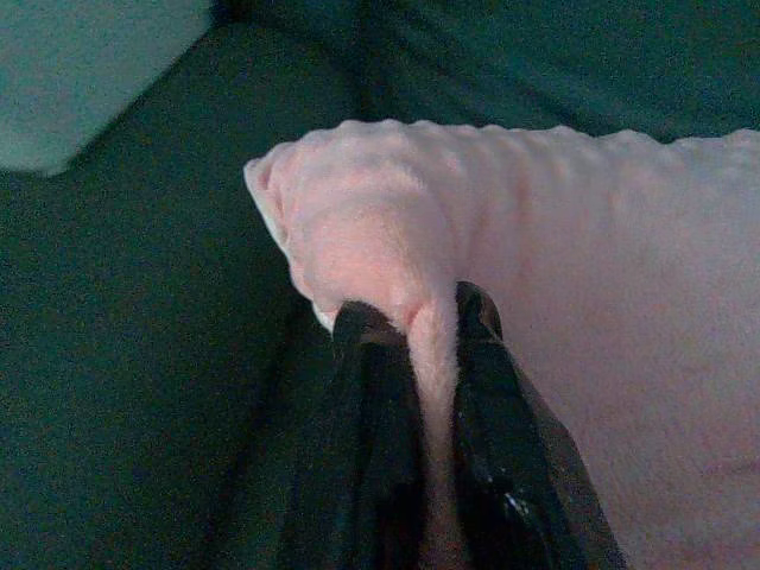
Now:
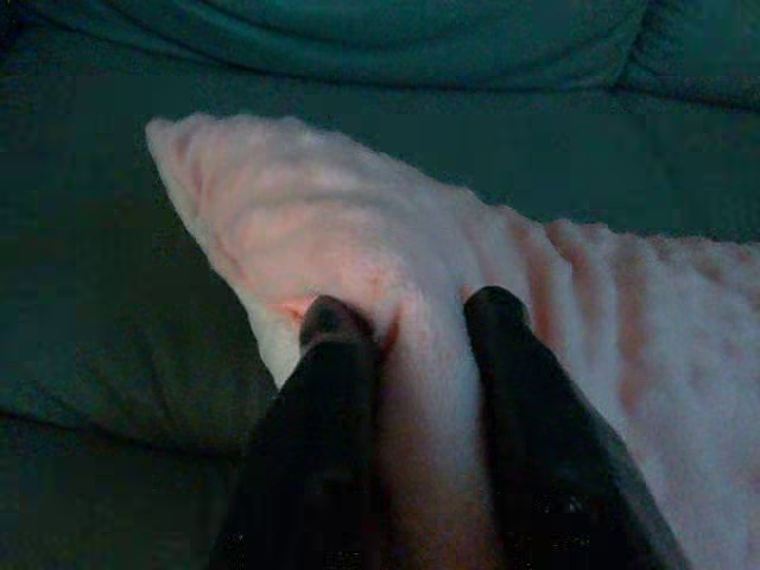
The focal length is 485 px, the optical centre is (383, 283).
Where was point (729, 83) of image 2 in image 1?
out of view
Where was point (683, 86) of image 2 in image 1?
out of view
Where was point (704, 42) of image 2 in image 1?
out of view
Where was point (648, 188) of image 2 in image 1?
out of view
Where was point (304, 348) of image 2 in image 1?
on the gripper
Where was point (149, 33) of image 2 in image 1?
hidden
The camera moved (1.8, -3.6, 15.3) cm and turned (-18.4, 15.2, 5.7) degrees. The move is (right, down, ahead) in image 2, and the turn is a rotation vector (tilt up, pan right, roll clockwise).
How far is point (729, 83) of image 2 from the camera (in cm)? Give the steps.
Match in image 1: out of view, so can't triangulate
Estimated depth ~ 47.3 cm
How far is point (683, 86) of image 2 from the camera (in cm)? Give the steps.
Match in image 1: out of view, so can't triangulate
Estimated depth ~ 47.2 cm
